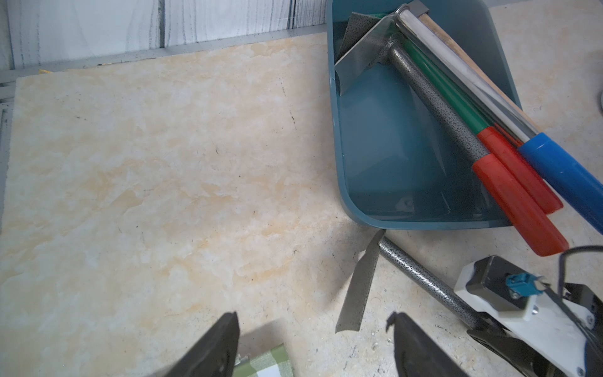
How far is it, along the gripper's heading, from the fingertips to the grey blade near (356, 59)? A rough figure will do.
Projected onto the approach axis, the distance from the fingertips to the grey blade near (356, 59) comes to 11 in.

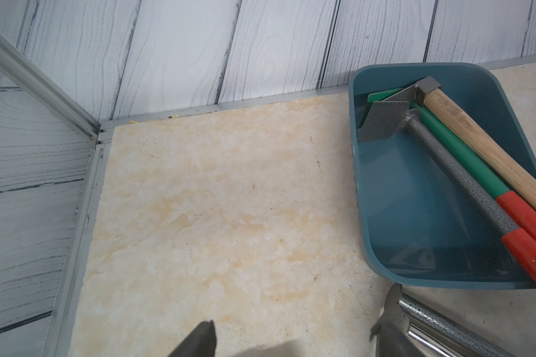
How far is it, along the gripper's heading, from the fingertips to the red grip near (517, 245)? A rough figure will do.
Projected onto the approach axis, the distance from the fingertips to the red grip near (517, 245) comes to 5 in.

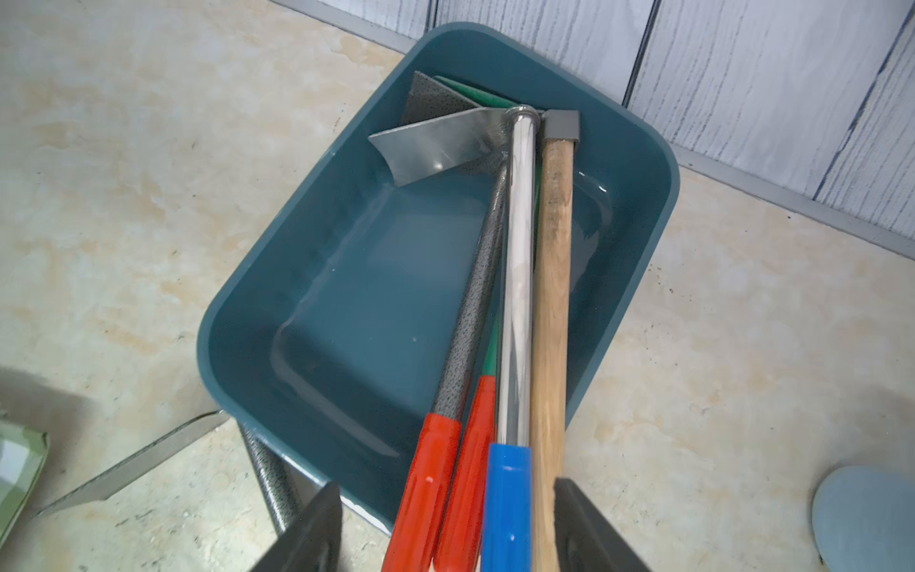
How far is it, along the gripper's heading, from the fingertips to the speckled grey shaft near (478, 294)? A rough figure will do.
Projected onto the approach axis, the distance from the fingertips to the speckled grey shaft near (478, 294) comes to 6 in.

